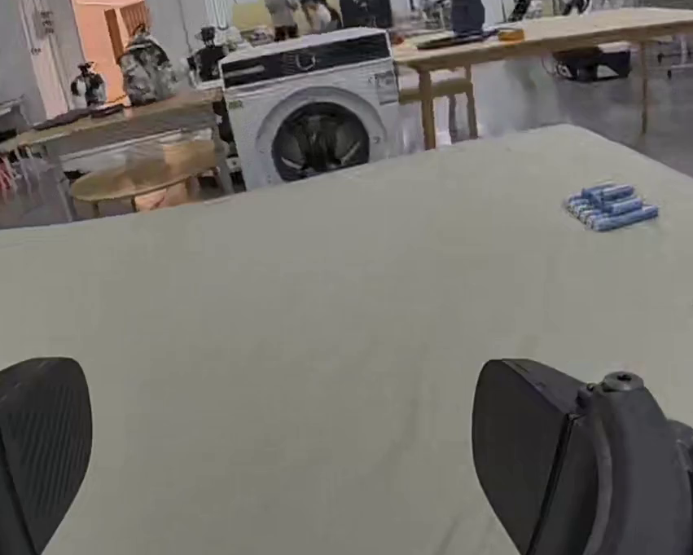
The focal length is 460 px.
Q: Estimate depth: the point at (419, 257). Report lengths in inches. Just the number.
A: 28.4
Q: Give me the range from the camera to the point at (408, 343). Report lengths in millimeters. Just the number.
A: 566
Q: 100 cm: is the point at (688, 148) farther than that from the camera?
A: Yes.
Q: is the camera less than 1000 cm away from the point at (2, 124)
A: Yes.
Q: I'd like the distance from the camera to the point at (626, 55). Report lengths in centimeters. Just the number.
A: 353.4
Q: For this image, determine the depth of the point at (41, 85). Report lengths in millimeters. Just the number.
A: 4865
